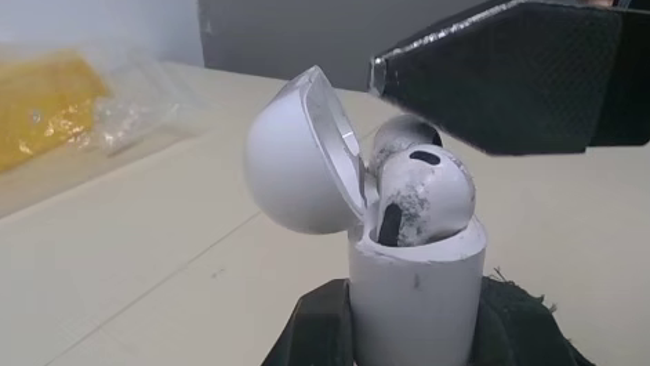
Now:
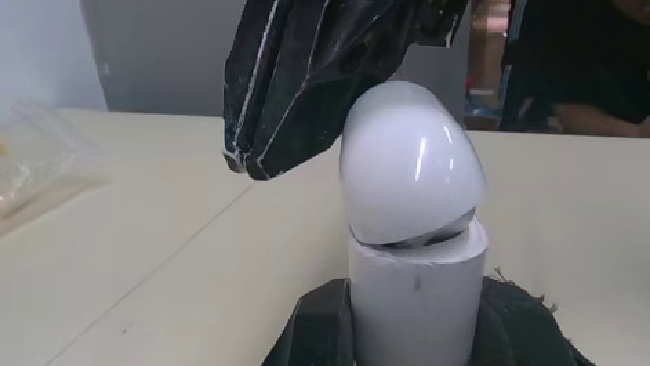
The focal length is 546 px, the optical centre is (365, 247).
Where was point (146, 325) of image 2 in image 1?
[237, 271]
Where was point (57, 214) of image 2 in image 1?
[157, 159]
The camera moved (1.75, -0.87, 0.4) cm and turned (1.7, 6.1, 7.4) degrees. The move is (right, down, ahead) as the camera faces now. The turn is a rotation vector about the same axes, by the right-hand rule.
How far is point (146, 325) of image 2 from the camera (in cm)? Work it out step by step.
Match in image 1: (237, 271)
Lens distortion: small
With the camera's turn undone = (237, 271) rotated by (-1.7, -6.1, -7.4) degrees = (179, 309)
Shift in x = 179 - 146 = 33 px
Pixels from centre = 179 - 365 = -186 px
Depth = (focal length * move right - pixels from centre * move ahead) / shift = (546 * 1.75 - (-186) * 0.4) / 33 = (955.5 - (-74.4)) / 33 = 1029.9 / 33 = 31.2 cm
